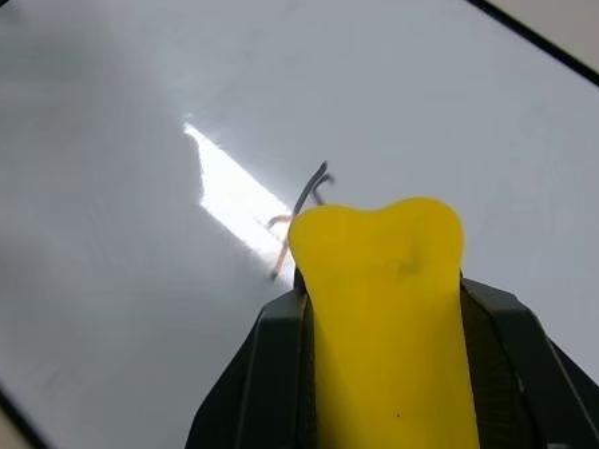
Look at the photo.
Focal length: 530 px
The board at pixel (512,151) and the eraser at pixel (392,364): which of them is farther from the lens?
Answer:
Probably the board.
I want to know how far the eraser at pixel (392,364) is from the board at pixel (512,151). Answer in mm.
Answer:
Roughly 115 mm.
What's the spatial distance between the surface at (441,373) and the surface at (108,265), in mm?
Answer:
Somewhere around 115 mm.
Of the surface at (371,111) and the surface at (242,354), which one is farther from the camera?
Answer:
The more distant is the surface at (371,111).
Estimate the camera's range to the surface at (108,265). Answer in mm.
Answer:
Depth: 165 mm.
What depth would a depth sensor at the camera report for the surface at (558,357), in mm?
Answer:
Estimated at 69 mm.
Please report the distance between the lens and the surface at (312,316). Answer in mm.
Answer:
Roughly 92 mm from the viewpoint.
